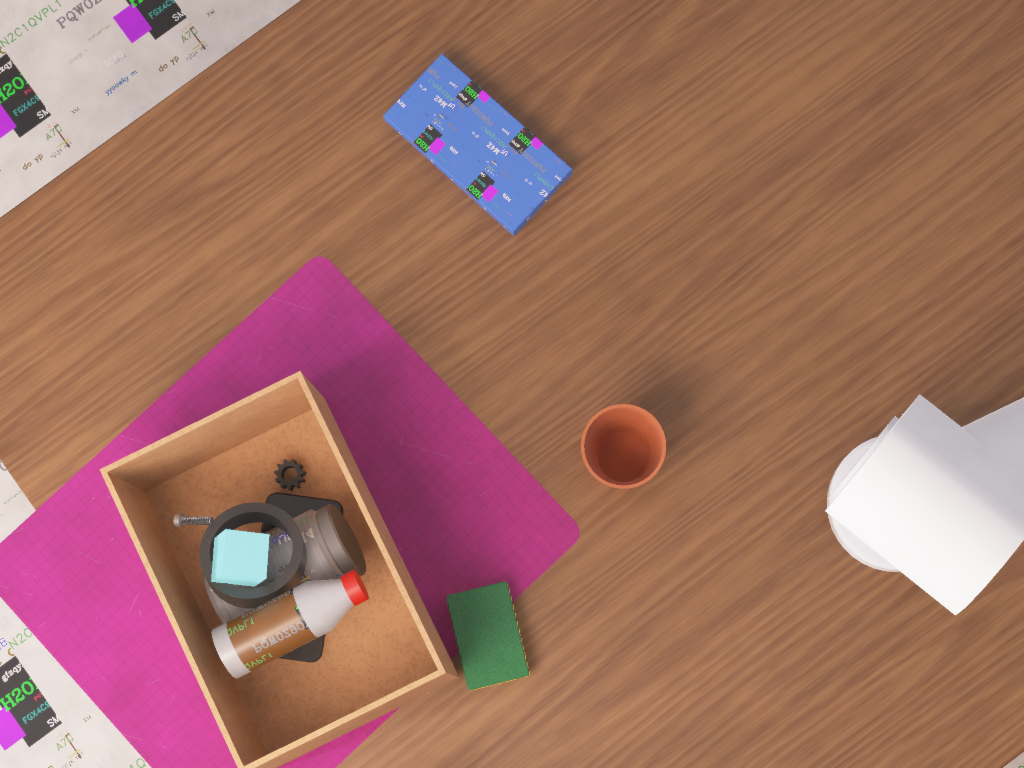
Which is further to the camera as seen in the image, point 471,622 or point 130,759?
point 130,759

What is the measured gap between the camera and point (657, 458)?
214.2cm

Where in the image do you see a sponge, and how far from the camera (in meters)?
[487,635], 2.160 meters

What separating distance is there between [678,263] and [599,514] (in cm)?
25.7

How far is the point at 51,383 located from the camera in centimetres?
224.2

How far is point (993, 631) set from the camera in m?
2.163

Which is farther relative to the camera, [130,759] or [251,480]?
[130,759]

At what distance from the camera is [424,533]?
86.68 inches

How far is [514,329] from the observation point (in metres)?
2.228

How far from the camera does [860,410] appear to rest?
2.200 meters

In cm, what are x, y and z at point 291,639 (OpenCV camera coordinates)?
(-19.7, 22.8, 204.8)

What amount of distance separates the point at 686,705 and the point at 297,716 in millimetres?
369

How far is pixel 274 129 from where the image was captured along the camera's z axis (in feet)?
7.446

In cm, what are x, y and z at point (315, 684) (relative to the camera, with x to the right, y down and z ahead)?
(-18.7, 28.6, 218.2)

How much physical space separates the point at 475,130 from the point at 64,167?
895 mm

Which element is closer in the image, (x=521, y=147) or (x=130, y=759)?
(x=521, y=147)

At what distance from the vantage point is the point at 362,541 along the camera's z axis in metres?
2.200

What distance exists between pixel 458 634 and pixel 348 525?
5.77 inches

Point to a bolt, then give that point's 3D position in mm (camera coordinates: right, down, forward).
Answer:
(191,520), at (-294, 125, 2099)
